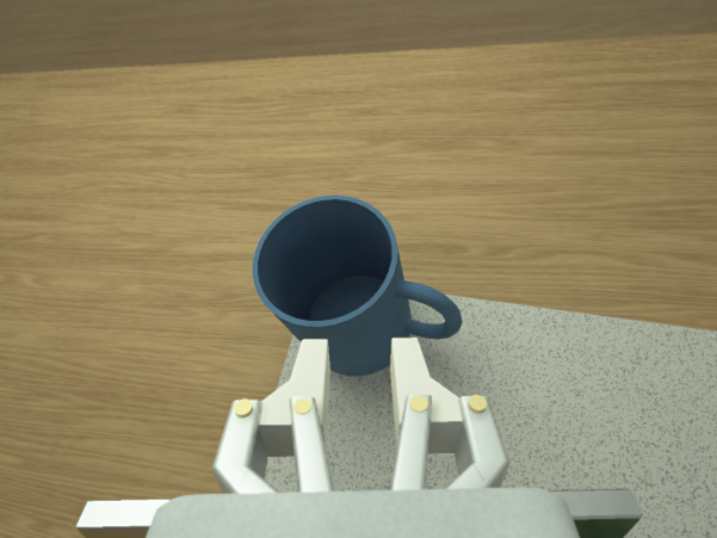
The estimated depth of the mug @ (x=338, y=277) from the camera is 34 centimeters.
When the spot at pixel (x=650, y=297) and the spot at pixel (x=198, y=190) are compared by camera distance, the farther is the spot at pixel (x=198, y=190).
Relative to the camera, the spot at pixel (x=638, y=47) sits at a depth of 41 centimeters.
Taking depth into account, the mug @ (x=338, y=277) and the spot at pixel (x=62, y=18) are 273 centimeters apart.
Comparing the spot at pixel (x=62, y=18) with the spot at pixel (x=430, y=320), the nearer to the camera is the spot at pixel (x=430, y=320).
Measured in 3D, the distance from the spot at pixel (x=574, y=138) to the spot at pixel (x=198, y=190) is 35 centimeters.
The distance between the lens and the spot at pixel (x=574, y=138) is 37 centimeters.
